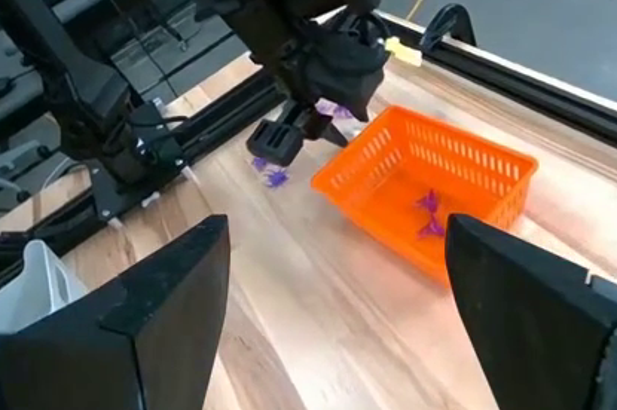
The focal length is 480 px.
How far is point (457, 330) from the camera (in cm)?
34.0
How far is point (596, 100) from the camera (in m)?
0.415
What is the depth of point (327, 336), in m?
0.378
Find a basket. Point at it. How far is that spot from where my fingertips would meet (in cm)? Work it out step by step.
Where the fingertips would meet: pixel (345, 233), depth ≈ 10.9 cm
Basket: pixel (414, 159), depth ≈ 46.2 cm
Forward = object depth - fingertip depth = 46.2 - 10.9 = 35.3 cm
Right of the fingertips ≈ 10.0 cm
Down from the fingertips ≈ -1.0 cm
Straight-line distance = √(forward² + right² + down²) = √(35.3² + 10.0² + (-1.0)²) = 36.7 cm
